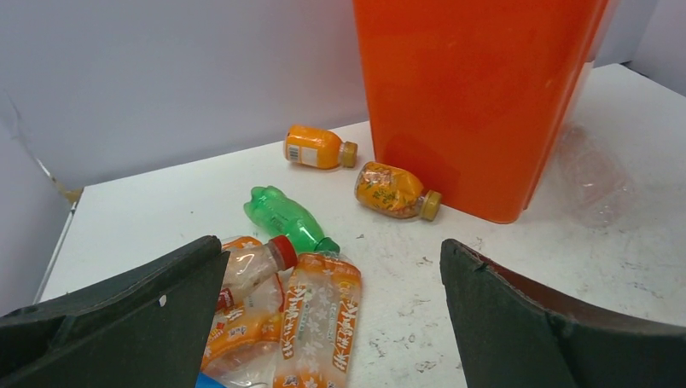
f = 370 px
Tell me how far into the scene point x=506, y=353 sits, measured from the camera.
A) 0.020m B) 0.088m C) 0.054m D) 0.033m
B
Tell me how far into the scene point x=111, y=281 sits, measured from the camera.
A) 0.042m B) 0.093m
B
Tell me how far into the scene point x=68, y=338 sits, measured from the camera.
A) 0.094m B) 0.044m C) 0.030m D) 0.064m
D
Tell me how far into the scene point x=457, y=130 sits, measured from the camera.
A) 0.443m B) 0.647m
A
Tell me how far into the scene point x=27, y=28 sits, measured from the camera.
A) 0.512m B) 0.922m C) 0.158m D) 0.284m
A
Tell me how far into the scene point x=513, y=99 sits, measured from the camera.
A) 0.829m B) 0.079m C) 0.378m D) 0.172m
C
